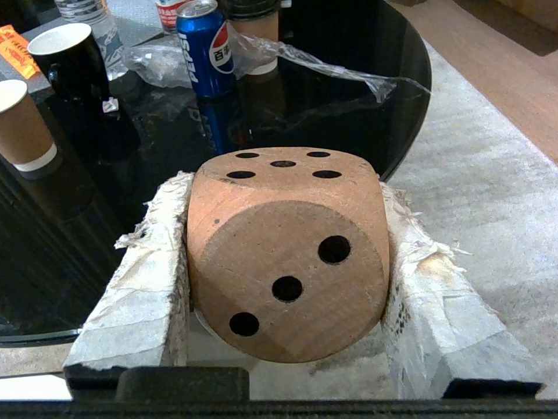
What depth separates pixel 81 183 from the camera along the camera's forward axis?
448mm

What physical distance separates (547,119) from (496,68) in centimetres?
28.3

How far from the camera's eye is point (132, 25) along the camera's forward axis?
753 mm

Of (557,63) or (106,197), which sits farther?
(557,63)

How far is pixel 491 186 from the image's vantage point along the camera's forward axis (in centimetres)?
96.1

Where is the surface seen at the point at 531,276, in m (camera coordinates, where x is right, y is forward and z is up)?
(0.508, 0.795, -0.136)

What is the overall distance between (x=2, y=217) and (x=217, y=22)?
14.20 inches

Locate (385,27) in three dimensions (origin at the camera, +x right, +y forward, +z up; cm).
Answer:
(17.0, 62.3, 29.6)

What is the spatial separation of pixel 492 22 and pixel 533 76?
0.358 meters

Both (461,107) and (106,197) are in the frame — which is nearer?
(106,197)

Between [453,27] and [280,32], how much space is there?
1123mm

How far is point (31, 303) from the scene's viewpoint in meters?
0.339

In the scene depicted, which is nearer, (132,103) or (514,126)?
(132,103)

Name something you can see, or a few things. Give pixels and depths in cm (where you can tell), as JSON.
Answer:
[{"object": "tan die", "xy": [286, 252]}, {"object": "Pepsi can", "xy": [207, 52], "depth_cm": 49.0}, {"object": "brown paper cup", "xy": [7, 124], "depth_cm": 41.4}, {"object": "pale rug", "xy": [491, 233], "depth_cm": 87.1}, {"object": "round black glass table", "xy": [67, 174]}]

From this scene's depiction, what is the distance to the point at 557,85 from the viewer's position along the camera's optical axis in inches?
47.45

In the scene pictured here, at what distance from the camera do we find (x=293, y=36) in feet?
2.074

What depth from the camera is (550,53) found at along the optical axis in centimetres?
131.5

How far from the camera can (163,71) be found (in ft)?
1.817
